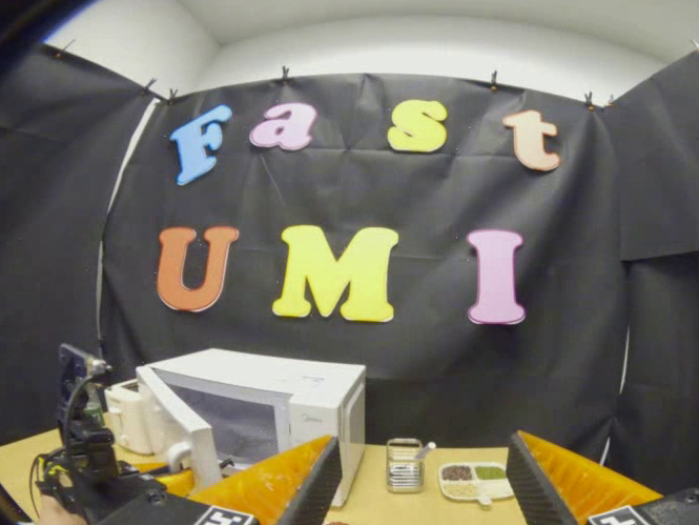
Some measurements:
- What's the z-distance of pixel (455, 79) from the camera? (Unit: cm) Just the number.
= 108.7
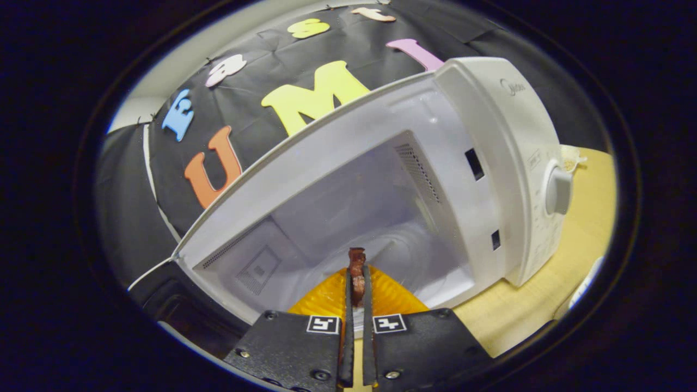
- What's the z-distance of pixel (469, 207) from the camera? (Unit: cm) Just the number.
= 10.5
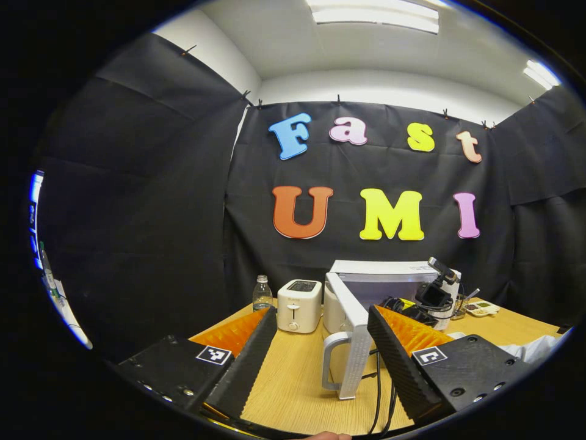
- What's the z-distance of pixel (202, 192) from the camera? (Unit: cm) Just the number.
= 83.7
